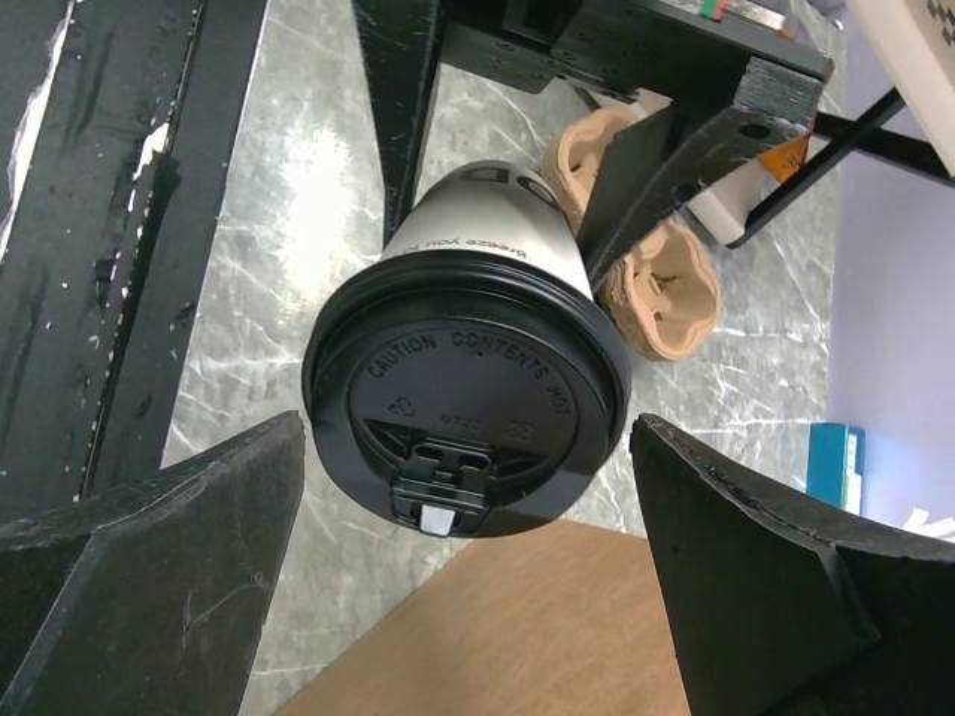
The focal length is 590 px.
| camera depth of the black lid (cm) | 14.0 |
